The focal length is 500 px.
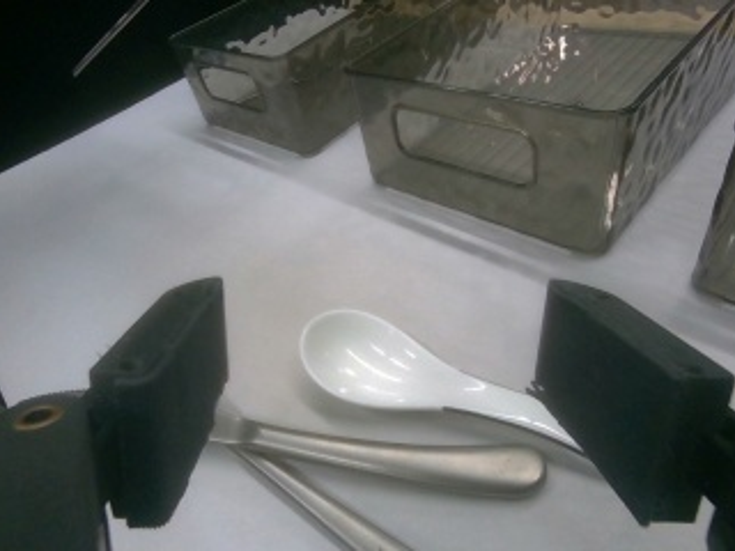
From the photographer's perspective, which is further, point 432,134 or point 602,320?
point 432,134

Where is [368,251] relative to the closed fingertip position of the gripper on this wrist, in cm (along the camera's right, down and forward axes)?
(-0.2, -2.0, 16.9)

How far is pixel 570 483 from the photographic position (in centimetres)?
17.5

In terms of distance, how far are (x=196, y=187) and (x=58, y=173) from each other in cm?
16.9

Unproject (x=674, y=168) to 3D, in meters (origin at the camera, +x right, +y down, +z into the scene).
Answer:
(0.166, -0.058, 0.280)

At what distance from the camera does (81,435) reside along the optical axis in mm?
59

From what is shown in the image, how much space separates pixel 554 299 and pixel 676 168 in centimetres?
23.5

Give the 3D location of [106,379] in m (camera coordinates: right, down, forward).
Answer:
(-0.035, 0.014, 0.065)

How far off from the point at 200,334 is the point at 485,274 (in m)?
0.191

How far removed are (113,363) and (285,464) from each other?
138mm

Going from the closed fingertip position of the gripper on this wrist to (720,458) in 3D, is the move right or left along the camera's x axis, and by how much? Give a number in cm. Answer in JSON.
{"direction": "right", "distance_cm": 4.5}

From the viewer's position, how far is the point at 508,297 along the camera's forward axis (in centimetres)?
24.0

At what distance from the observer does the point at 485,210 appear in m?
0.272

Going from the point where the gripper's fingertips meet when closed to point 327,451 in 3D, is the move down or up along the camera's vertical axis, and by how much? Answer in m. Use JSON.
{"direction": "down", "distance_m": 0.059}

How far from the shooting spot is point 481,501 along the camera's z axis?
176 millimetres

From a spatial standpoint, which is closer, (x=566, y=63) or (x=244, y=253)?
(x=244, y=253)

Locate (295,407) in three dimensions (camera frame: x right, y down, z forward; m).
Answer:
(-0.032, 0.058, 0.217)

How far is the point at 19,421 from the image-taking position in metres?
0.062

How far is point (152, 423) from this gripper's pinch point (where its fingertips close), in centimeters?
5.8

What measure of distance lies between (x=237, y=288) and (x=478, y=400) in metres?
0.152

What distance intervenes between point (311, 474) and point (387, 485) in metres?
0.030

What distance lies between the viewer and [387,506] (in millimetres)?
180

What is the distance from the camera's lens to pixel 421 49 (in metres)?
0.320

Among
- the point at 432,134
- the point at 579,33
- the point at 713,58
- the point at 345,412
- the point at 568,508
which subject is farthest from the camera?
the point at 579,33

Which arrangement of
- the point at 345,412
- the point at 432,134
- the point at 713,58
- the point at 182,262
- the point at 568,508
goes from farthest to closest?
the point at 432,134 > the point at 182,262 > the point at 713,58 > the point at 345,412 > the point at 568,508

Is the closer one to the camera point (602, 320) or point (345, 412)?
point (602, 320)

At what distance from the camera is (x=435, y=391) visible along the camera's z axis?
19.7 centimetres
